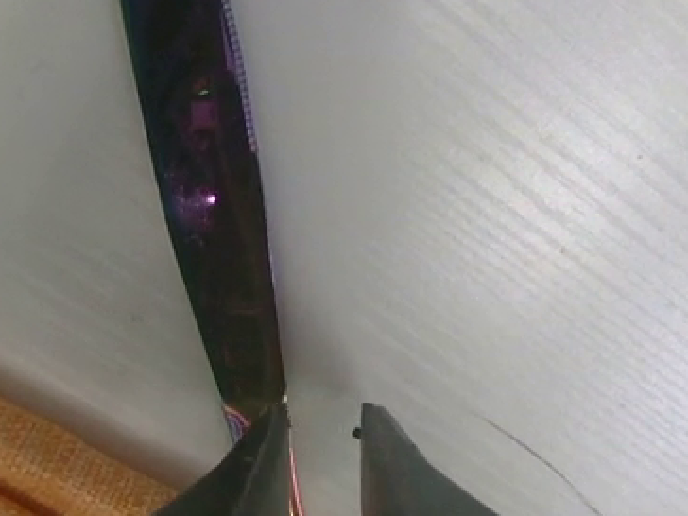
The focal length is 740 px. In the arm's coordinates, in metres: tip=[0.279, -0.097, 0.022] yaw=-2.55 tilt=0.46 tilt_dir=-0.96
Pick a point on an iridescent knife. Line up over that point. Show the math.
Iridescent knife: pixel (182, 34)
Where the gripper would land: (329, 391)
Offset right in the picture: about -0.026 m
Offset up in the picture: about 0.075 m
Picture right, in the arm's axes = (cos(yaw), sin(yaw)) = (cos(-2.55), sin(-2.55)) = (-0.830, -0.558)
Picture up, in the arm's axes = (-sin(yaw), cos(yaw)) = (0.558, -0.830)
Move = offset right * picture right + offset up * picture up = -0.026 * (-0.830, -0.558) + 0.075 * (0.558, -0.830) = (0.063, -0.048) m
Goal = tip + move = (0.279, -0.097) + (0.063, -0.048) = (0.342, -0.145) m
Distance to move = sqrt(0.063^2 + (-0.048)^2) = 0.079 m
Lined up before the move (within 0.02 m)? 0.079 >= 0.02, so no
